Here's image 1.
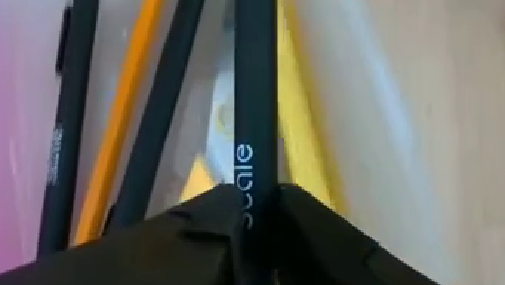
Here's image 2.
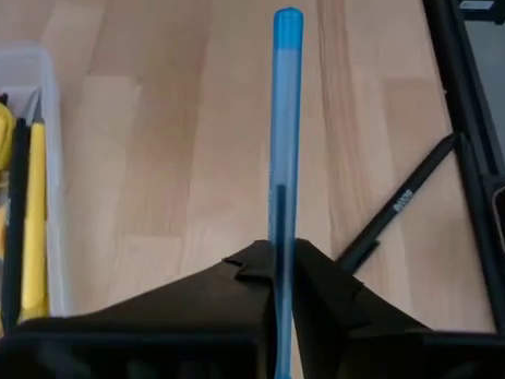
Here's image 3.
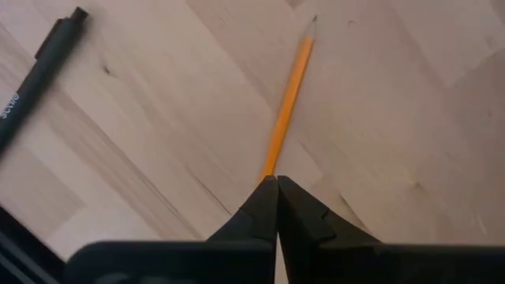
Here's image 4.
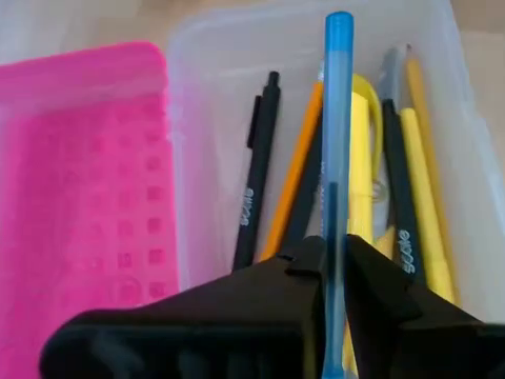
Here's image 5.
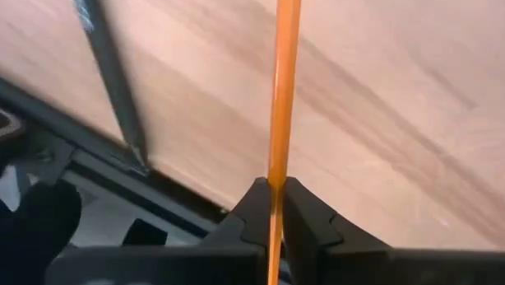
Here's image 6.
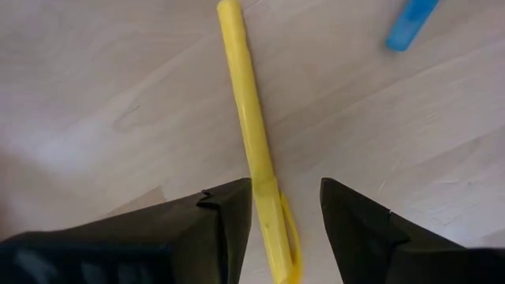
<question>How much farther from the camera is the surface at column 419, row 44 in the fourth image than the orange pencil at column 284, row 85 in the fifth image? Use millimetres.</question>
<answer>82 millimetres.</answer>
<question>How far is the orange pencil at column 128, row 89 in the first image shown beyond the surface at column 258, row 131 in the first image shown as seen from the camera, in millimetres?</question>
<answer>Approximately 62 millimetres.</answer>
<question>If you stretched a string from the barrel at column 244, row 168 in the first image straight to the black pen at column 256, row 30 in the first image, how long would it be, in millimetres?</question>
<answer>Approximately 29 millimetres.</answer>
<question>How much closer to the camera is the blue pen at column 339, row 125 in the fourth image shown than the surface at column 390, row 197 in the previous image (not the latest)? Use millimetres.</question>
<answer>61 millimetres.</answer>
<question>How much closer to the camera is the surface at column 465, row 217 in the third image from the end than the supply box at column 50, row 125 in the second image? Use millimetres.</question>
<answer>75 millimetres.</answer>
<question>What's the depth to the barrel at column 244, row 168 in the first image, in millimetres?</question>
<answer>Approximately 98 millimetres.</answer>
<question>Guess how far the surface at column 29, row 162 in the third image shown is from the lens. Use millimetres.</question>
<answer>Approximately 169 millimetres.</answer>
